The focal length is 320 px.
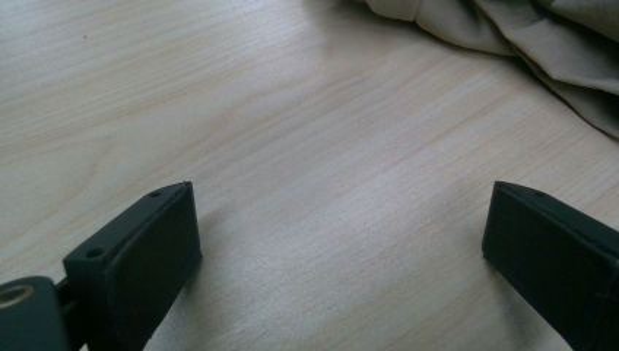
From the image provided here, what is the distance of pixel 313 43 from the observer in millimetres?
147

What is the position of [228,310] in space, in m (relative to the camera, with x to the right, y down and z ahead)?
(-0.024, 0.041, 0.095)

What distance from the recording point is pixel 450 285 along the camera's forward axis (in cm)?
9.8

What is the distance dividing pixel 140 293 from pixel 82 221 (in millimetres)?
63

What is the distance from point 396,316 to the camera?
94mm

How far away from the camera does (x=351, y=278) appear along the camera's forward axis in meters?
0.099

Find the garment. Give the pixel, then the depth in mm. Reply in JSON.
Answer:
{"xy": [526, 44], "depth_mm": 136}

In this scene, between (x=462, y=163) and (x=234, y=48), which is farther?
(x=234, y=48)

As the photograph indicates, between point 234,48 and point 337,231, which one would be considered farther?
point 234,48

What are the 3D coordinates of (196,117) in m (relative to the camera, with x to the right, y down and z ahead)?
(-0.046, -0.023, 0.128)

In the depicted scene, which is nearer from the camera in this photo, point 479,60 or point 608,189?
point 608,189

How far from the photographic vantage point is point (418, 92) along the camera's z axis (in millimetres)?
134

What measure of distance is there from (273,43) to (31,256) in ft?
0.405

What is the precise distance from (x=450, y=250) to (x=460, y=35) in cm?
9.6

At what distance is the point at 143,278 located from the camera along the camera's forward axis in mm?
64

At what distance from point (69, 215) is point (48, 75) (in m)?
0.073

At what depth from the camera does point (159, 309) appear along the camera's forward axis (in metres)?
0.070

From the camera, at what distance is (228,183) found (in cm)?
11.4
